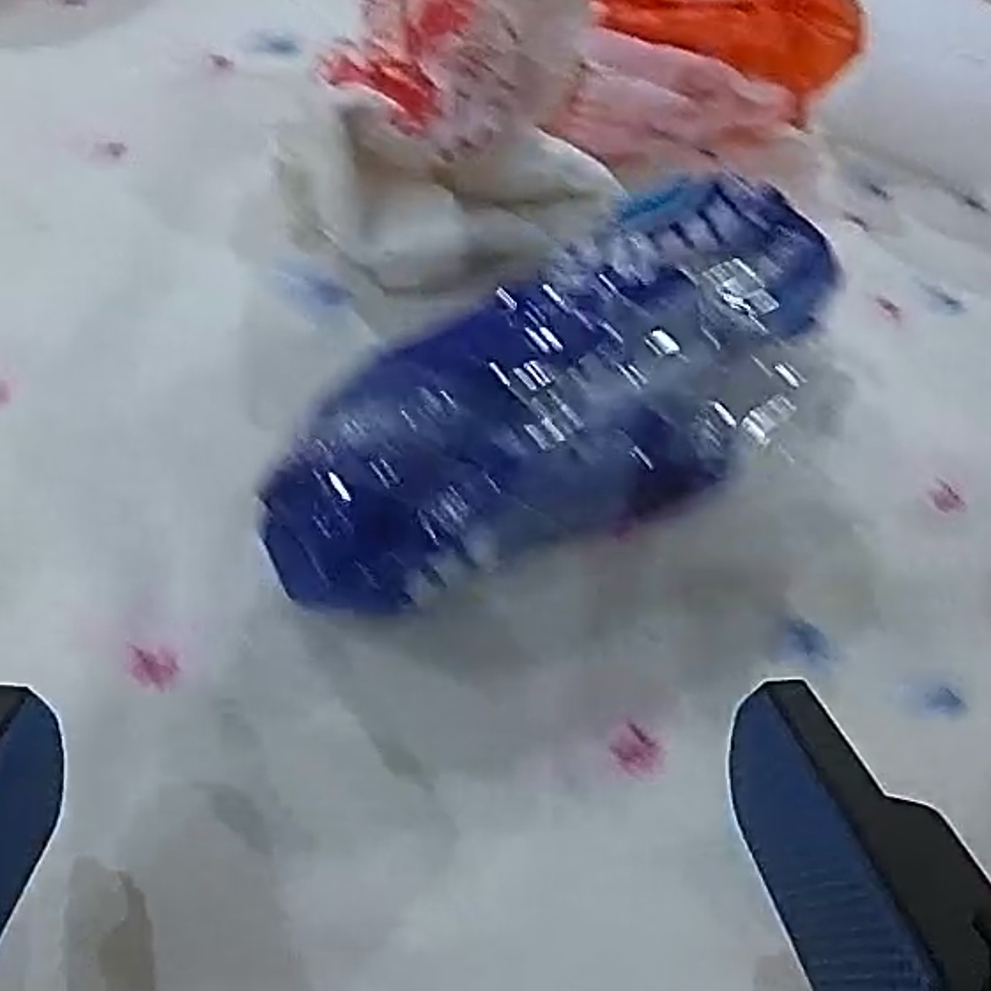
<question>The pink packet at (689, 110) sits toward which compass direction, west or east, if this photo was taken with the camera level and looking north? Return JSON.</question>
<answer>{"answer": "east"}</answer>
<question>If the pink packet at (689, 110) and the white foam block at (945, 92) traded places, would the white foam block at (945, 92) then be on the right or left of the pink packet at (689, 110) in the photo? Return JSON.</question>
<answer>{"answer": "left"}</answer>
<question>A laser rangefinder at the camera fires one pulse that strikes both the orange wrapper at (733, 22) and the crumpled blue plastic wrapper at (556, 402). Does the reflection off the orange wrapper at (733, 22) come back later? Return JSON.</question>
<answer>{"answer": "yes"}</answer>
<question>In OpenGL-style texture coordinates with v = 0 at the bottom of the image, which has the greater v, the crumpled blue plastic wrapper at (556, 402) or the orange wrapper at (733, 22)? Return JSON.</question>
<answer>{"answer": "the orange wrapper"}</answer>
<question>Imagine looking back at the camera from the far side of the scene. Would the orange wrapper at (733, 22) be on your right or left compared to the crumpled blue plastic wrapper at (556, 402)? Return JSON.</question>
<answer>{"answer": "left"}</answer>
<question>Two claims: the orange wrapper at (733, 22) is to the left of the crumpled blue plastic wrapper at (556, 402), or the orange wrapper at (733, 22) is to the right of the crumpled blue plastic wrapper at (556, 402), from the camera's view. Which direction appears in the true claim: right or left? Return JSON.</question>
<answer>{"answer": "right"}</answer>
